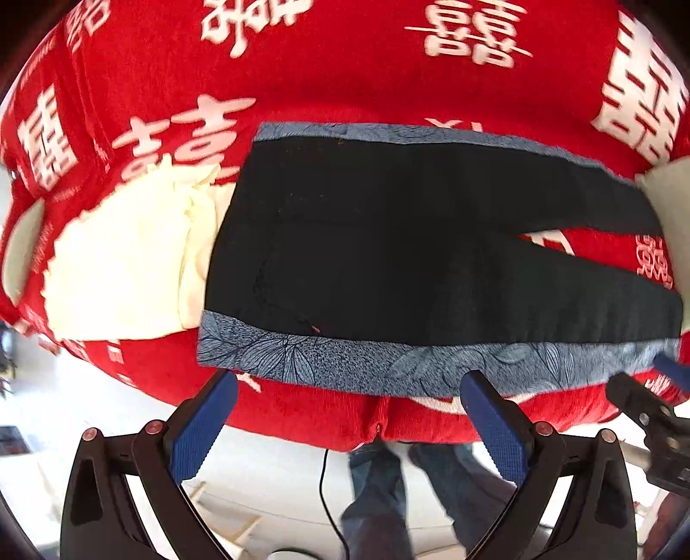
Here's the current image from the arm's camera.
i need the depth for the red cover at column 345, row 78 31.8cm
